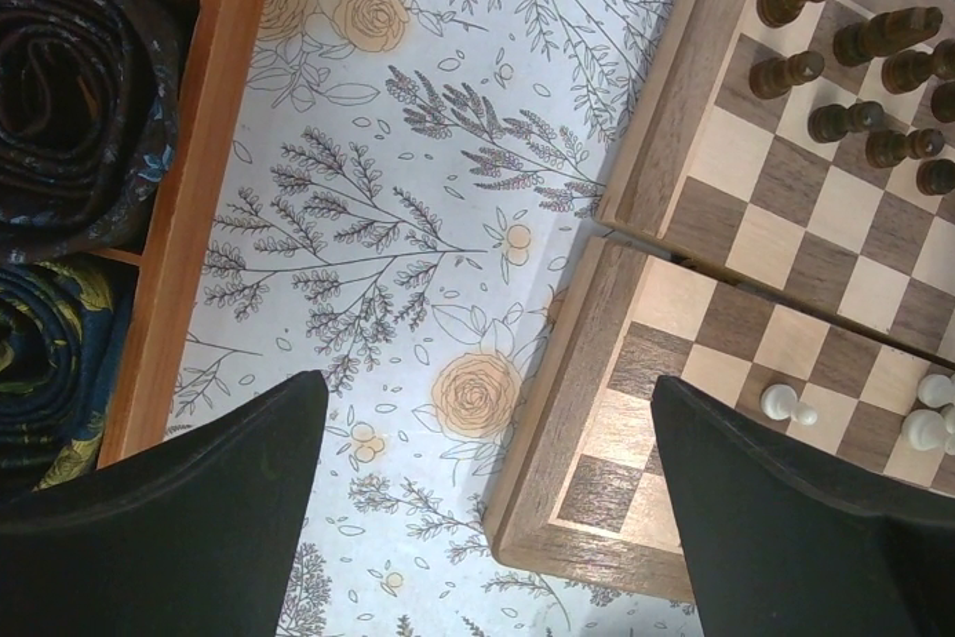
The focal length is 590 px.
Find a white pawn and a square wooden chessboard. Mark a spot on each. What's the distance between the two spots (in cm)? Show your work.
White pawn: at (783, 408), depth ≈ 25.8 cm
Square wooden chessboard: at (580, 523), depth ≈ 25.4 cm
Difference in the image plane ≈ 10.2 cm
Depth difference = 25.8 − 25.4 = 0.4 cm
Straight-line distance = √(difference in the image plane² + depth difference²) = √(10.2² + 0.4²) = 10.2 cm
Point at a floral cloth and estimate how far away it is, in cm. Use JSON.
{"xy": [443, 95], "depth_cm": 23.9}
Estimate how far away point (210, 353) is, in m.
0.236
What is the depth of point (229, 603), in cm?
9.5
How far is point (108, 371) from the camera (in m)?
0.174
